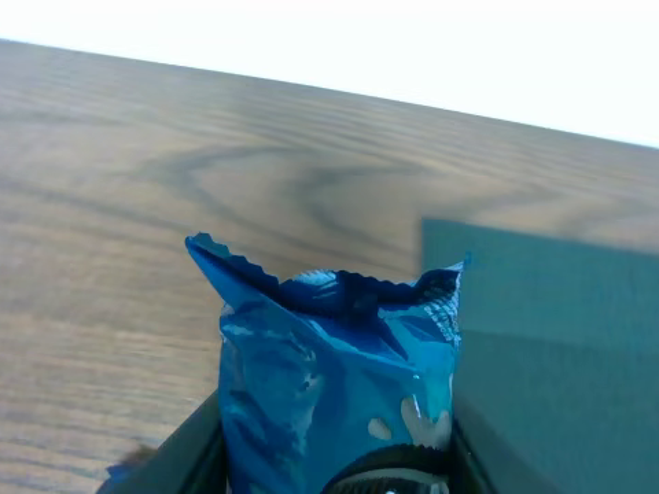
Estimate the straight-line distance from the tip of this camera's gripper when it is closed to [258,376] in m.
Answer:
0.033

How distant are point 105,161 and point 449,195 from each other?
244 millimetres

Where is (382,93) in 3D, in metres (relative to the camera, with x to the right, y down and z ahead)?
(0.044, -0.127, 0.370)

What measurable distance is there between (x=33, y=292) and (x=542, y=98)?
400 millimetres

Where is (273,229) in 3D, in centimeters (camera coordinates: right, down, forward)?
(-3.7, -1.1, 30.0)

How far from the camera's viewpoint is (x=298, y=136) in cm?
33.5

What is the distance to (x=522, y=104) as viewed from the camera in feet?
1.231

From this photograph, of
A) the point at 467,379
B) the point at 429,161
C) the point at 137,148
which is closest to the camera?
the point at 467,379

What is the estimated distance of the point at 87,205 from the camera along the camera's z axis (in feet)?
0.954

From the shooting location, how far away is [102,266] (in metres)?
0.275

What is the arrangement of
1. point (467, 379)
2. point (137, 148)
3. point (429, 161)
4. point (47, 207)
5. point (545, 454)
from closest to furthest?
1. point (545, 454)
2. point (467, 379)
3. point (47, 207)
4. point (137, 148)
5. point (429, 161)

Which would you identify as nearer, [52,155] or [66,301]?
[66,301]

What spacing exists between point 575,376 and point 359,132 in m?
0.225

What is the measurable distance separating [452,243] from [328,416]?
265mm

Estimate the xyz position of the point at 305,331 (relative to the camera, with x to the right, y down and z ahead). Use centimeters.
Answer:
(-0.4, 1.3, 6.7)

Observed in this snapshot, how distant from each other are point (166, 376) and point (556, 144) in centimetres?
34.2

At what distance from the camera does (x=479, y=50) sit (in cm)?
33.8

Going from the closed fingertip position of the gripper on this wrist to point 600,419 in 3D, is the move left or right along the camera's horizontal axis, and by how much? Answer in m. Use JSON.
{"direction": "right", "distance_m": 0.156}

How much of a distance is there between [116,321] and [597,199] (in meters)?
0.358

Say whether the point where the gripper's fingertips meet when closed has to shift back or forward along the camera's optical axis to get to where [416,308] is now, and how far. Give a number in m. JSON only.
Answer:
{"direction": "back", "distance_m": 0.017}

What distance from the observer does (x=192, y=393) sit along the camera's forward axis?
9.92 inches

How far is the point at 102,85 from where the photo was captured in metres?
0.331

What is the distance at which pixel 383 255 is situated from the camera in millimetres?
303

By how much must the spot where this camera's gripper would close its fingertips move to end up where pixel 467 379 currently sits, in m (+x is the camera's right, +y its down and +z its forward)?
(0.081, 0.044, 0.166)

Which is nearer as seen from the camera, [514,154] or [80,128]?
[80,128]

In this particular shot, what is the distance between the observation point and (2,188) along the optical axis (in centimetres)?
28.8

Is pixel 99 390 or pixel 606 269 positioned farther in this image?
pixel 606 269
